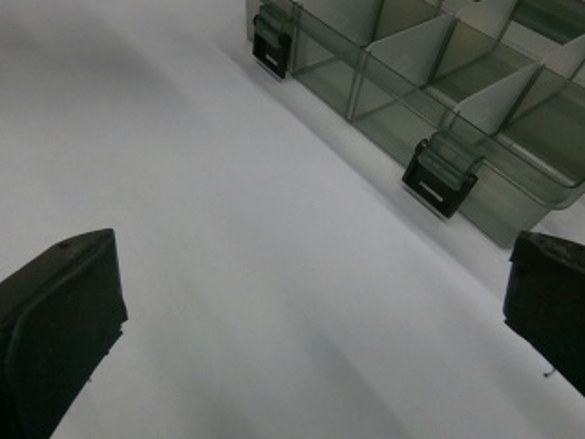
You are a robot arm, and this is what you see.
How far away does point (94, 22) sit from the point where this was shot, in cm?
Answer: Around 24.4 cm.
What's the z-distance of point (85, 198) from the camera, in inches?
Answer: I'd say 6.5 in.
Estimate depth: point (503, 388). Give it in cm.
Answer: Point (503, 388) sits about 13.5 cm away.
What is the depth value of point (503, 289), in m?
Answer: Approximately 0.157 m.
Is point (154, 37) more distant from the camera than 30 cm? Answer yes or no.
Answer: No
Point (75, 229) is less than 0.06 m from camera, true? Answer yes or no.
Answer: No
